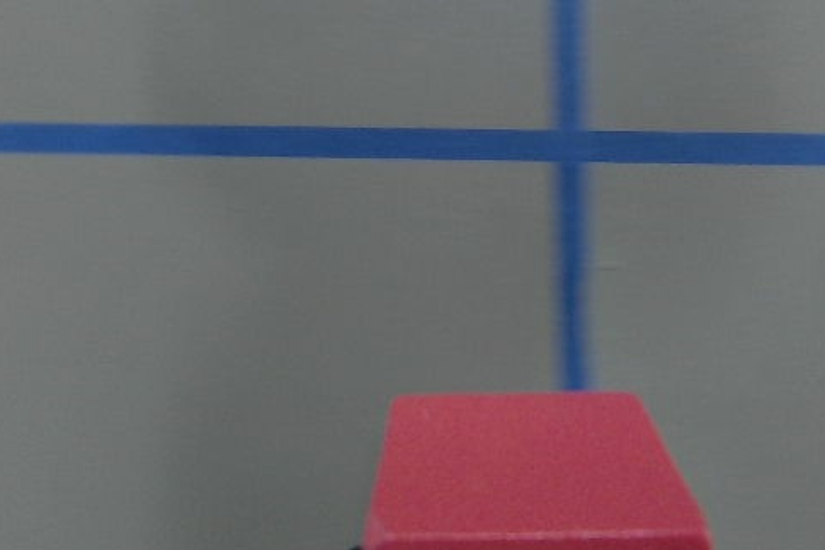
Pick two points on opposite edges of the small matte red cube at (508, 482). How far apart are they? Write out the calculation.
Real span ~ 4.9 cm
Edges: (376, 482), (682, 482)
Span in the image = 682 - 376 = 306 px
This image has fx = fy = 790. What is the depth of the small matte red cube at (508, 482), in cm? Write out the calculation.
Distance = focal length * real span / span in the image = 790 * 4.9 / 306 = 12.7 cm
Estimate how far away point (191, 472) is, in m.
0.263
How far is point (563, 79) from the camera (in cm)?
25.1
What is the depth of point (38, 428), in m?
0.265
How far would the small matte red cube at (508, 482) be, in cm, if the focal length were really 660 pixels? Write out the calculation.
Distance = focal length * real span / span in the image = 660 * 4.9 / 306 = 10.6 cm
